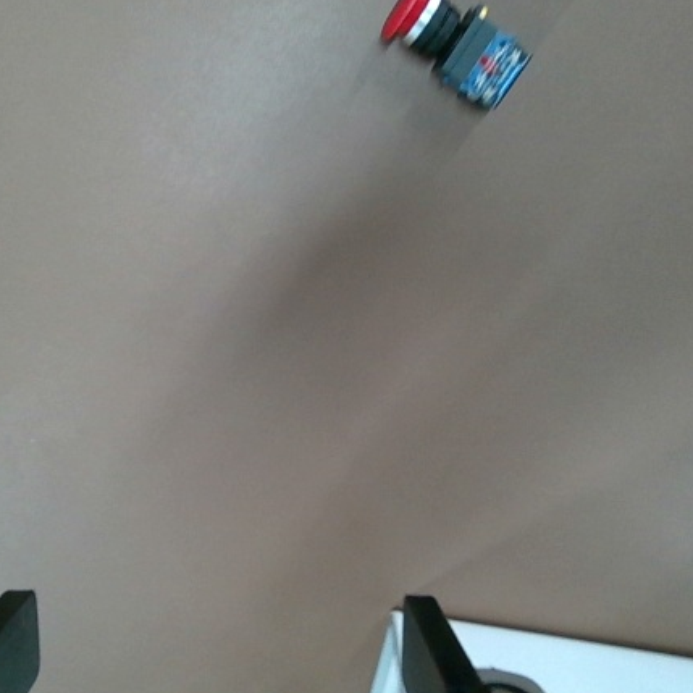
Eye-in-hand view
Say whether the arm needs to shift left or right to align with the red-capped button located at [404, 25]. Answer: Easy: right.
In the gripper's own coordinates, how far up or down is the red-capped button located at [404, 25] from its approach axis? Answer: The gripper should go 23.5 centimeters up.
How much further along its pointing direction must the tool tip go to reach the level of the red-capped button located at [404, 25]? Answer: It's 20.5 centimeters.
